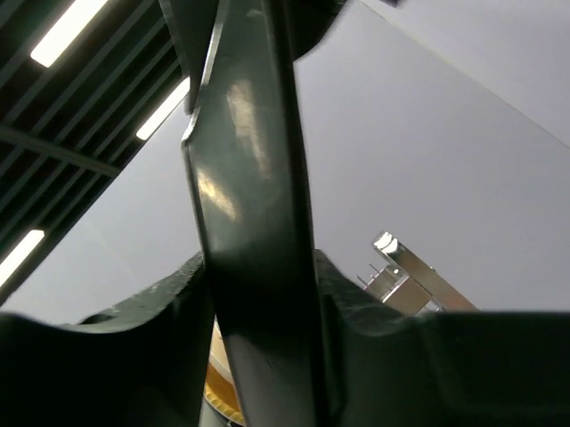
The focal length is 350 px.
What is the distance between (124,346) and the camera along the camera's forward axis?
0.192ft

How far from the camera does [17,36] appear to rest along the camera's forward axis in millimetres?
1702

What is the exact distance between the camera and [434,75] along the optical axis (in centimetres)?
71.7

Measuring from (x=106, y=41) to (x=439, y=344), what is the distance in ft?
8.120

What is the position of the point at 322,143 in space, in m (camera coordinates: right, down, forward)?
(0.096, -0.158, 0.755)

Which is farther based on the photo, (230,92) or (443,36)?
(443,36)

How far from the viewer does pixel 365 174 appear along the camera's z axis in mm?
726

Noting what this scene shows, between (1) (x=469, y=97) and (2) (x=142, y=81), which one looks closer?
(1) (x=469, y=97)

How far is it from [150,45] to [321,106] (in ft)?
6.758

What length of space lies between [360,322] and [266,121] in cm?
5.2

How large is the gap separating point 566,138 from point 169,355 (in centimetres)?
80.9

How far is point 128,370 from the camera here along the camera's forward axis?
61 millimetres

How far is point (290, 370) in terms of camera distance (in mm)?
104

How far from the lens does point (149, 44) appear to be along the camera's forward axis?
226.3 centimetres

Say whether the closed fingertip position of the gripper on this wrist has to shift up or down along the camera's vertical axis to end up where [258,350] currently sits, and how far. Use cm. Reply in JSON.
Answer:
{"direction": "down", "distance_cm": 2.8}

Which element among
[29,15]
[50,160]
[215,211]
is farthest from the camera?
[50,160]

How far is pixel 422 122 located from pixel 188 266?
0.707 meters

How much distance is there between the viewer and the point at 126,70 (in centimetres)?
236.7

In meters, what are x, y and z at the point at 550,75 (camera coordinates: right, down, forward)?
(0.442, -0.230, 0.561)

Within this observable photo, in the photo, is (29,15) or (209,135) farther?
(29,15)

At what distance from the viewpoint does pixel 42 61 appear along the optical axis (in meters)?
1.849

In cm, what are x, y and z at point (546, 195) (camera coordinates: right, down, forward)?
(50.0, -4.1, 64.4)

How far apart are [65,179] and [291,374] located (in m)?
2.867

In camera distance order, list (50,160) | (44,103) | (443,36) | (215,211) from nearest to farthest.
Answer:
(215,211) → (443,36) → (44,103) → (50,160)

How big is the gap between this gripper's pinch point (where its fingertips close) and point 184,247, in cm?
69.2

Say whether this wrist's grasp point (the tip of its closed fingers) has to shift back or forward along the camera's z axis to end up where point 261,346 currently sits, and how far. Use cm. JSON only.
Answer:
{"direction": "back", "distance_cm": 3.3}

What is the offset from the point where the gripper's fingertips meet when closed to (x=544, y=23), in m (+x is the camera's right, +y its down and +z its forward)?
(0.390, -0.297, 0.352)
